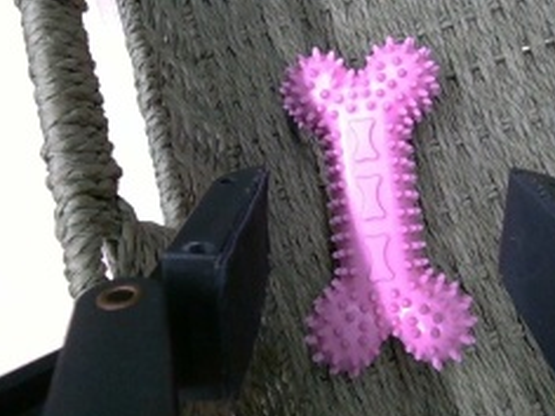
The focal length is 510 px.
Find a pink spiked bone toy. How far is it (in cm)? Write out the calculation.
Location: (386, 299)
Edge pixels: (365, 67), (390, 331)
Apparent span = √((390 − 365)² + (331 − 67)²) = 265 px
Actual span ≈ 9.1 cm
Distance from the camera = focal length × actual span ÷ apparent span = 510 × 9.1 ÷ 265 = 17.5 cm
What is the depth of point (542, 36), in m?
0.204
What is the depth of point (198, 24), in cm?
22.6
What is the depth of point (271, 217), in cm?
20.7
